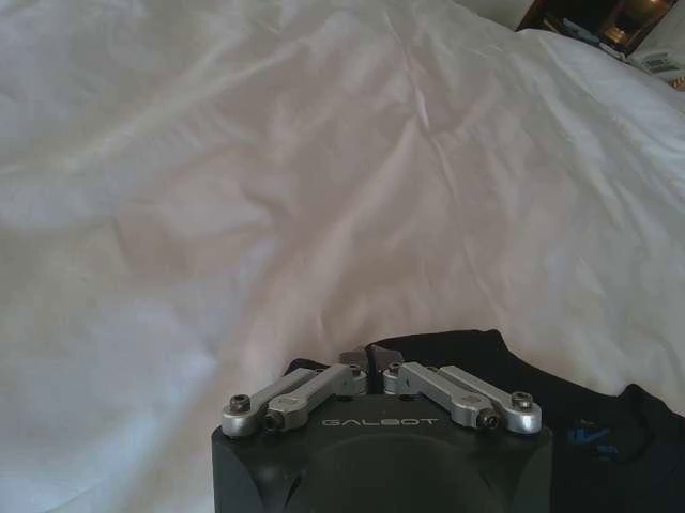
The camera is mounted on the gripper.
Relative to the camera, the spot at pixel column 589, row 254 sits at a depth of 50.9 centimetres.
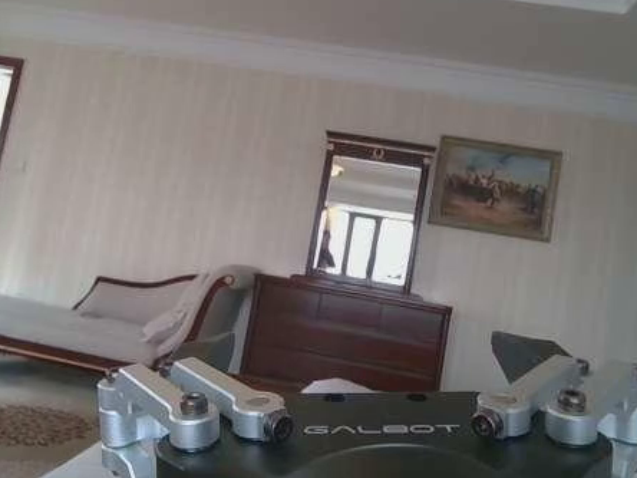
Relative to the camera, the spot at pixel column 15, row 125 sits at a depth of 398.9 centimetres.
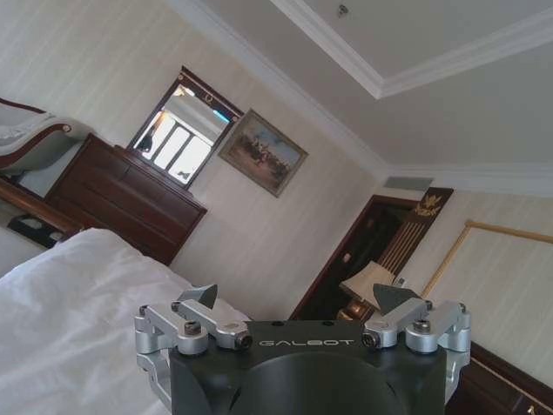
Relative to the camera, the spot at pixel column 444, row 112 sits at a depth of 251.4 centimetres.
